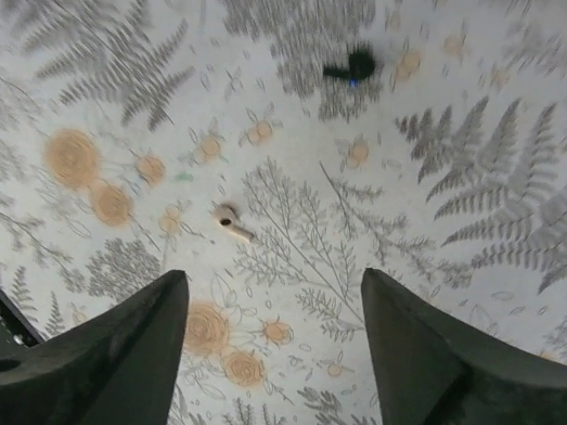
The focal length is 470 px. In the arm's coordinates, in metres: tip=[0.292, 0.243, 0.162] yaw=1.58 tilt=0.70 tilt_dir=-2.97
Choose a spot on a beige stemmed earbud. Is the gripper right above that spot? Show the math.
Beige stemmed earbud: at (226, 214)
Going straight down, the gripper lands at: (311, 204)
Error right in the picture ≈ -0.056 m
Error up in the picture ≈ -0.006 m
Picture right, in the arm's axes = (cos(yaw), sin(yaw)) = (cos(1.58), sin(1.58)) = (-0.009, 1.000)
Picture up, in the arm's axes = (-sin(yaw), cos(yaw)) = (-1.000, -0.009)
Move = error right × picture right + error up × picture up = -0.056 × (-0.009, 1.000) + (-0.006) × (-1.000, -0.009) = (0.007, -0.056) m
New position = tip + move = (0.292, 0.243) + (0.007, -0.056) = (0.299, 0.187) m
Distance to move = √(0.007² + (-0.056)²) = 0.056 m
Lined up (within 0.02 m)? 0.056 ≥ 0.02, so no
